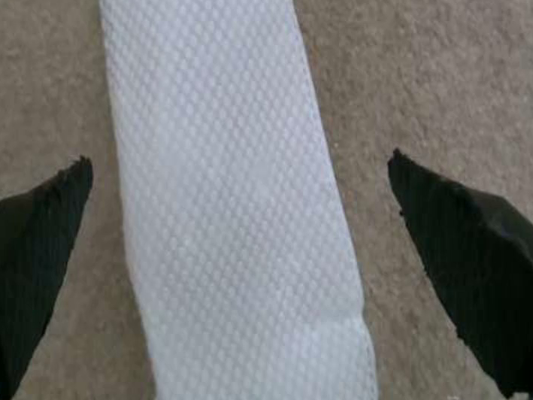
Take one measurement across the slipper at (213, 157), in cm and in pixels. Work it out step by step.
True size ≈ 9.8 cm
Edge pixels: (120, 175), (324, 137)
Apparent size = sqrt((324 - 120)^2 + (175 - 137)^2) = 208 px
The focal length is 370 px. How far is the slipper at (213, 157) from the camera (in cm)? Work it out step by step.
Distance from the camera = focal length * true size / apparent size = 370 * 9.8 / 208 = 17.4 cm
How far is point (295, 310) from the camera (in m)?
0.168
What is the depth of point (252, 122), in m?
0.172
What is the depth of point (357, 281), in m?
0.172
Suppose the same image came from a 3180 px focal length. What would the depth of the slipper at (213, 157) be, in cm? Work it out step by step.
Distance from the camera = focal length * true size / apparent size = 3180 * 9.8 / 208 = 149.8 cm
